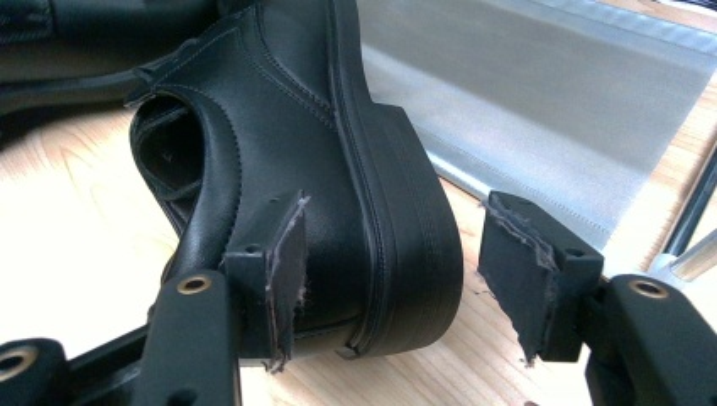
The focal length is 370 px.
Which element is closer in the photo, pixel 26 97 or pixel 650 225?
pixel 650 225

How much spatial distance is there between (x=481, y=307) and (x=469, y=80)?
0.600ft

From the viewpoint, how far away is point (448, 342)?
0.175 metres

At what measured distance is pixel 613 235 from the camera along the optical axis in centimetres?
20.5

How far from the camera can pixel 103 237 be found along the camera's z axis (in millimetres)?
216

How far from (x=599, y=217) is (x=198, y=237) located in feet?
0.693

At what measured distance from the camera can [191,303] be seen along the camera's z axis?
0.062 metres

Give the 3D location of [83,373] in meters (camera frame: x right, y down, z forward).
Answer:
(-0.046, 0.029, 0.061)

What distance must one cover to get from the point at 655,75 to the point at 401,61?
197mm

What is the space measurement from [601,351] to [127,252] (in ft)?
0.743

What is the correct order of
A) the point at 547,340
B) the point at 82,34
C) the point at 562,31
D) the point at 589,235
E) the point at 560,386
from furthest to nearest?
1. the point at 562,31
2. the point at 82,34
3. the point at 589,235
4. the point at 560,386
5. the point at 547,340

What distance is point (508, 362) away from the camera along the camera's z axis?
0.554 ft

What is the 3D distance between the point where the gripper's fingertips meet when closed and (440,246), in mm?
18

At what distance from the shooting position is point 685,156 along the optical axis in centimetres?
23.7

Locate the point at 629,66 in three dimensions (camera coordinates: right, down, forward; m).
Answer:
(0.218, -0.110, 0.291)

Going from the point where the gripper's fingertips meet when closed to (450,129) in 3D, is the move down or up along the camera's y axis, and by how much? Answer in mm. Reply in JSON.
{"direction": "up", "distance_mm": 60}

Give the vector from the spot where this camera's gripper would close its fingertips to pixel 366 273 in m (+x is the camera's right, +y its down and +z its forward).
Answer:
(-0.006, 0.011, -0.008)

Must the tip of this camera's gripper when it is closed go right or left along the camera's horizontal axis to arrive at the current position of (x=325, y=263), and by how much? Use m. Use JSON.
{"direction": "left", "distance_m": 0.018}

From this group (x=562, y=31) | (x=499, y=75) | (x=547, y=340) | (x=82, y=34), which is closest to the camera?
(x=547, y=340)

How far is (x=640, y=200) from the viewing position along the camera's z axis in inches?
8.57

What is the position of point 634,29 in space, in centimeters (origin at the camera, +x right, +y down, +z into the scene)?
(24.6, -15.4, 32.2)

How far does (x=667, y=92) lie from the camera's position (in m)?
0.271

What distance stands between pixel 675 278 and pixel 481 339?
0.292ft

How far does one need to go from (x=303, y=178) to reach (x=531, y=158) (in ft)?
0.585

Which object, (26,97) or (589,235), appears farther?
(26,97)

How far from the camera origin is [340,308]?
0.347 ft

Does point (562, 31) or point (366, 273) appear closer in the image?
point (366, 273)
